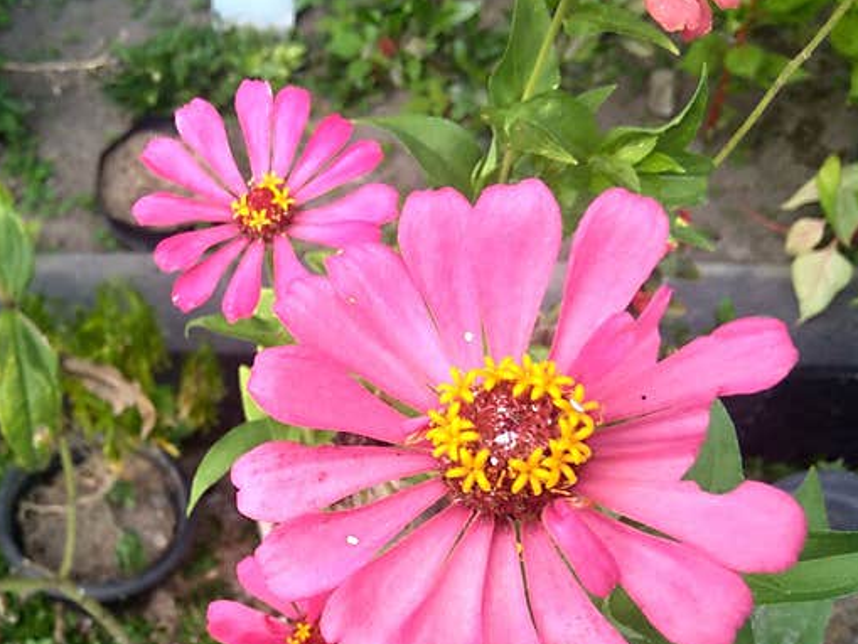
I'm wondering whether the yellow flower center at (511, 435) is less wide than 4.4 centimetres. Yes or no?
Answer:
Yes.
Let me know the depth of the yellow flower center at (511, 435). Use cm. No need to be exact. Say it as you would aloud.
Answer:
Twenty-eight centimetres.
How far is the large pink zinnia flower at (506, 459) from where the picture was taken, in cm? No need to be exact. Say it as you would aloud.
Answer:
Twenty-eight centimetres.
